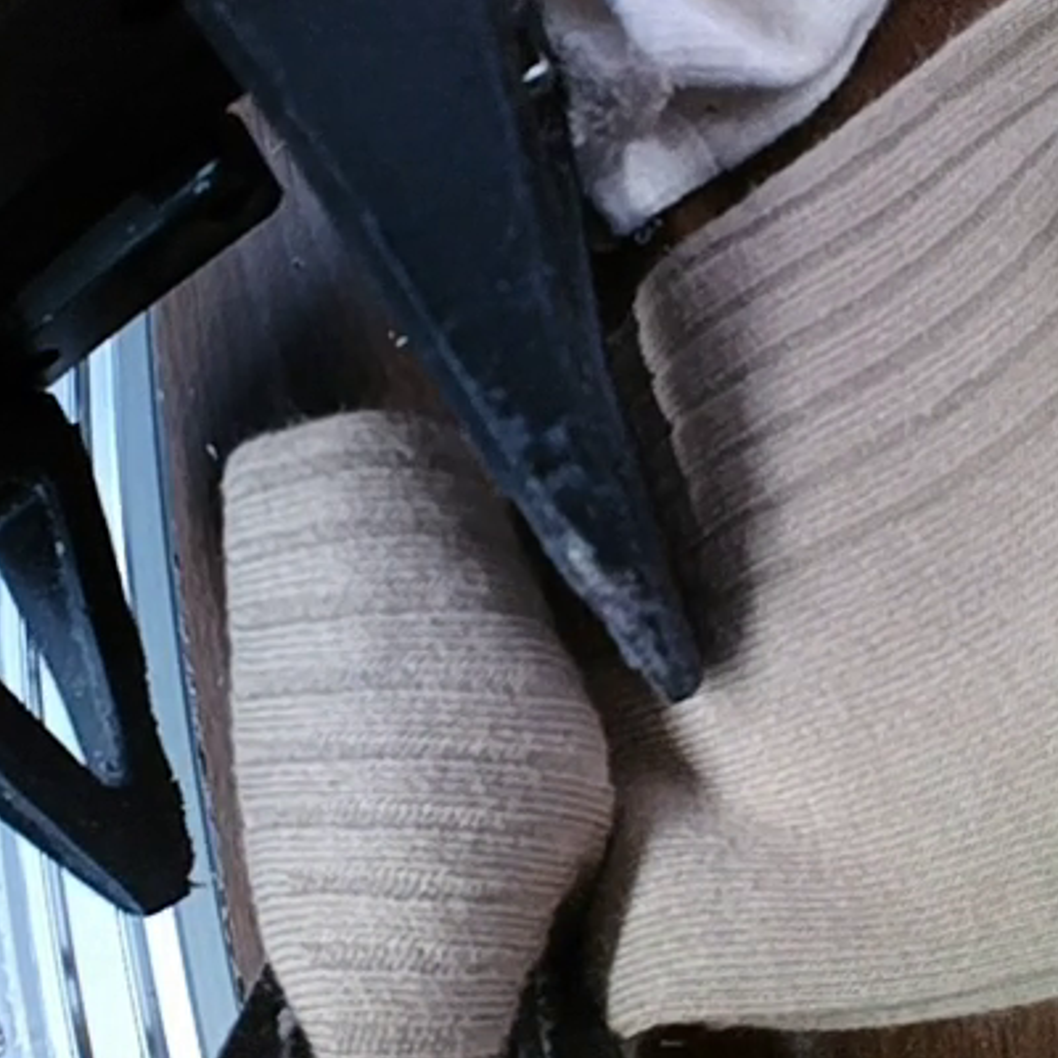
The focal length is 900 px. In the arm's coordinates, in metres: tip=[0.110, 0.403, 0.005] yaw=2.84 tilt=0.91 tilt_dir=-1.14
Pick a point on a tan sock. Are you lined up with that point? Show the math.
Tan sock: pixel (979, 469)
Where the gripper would land, going straight down: (433, 968)
Offset right in the picture ≈ 0.061 m
Offset up in the picture ≈ 0.048 m
Picture right, in the arm's axes = (cos(yaw), sin(yaw)) = (cos(2.84), sin(2.84)) = (-0.955, 0.297)
Picture up, in the arm's axes = (-sin(yaw), cos(yaw)) = (-0.297, -0.955)
Move = offset right * picture right + offset up * picture up = 0.061 * (-0.955, 0.297) + 0.048 * (-0.297, -0.955) = (-0.073, -0.028) m
New position = tip + move = (0.110, 0.403) + (-0.073, -0.028) = (0.037, 0.375) m
Distance to move = sqrt((-0.073)^2 + (-0.028)^2) = 0.078 m
Lined up (within 0.02 m)? 0.078 >= 0.02, so no
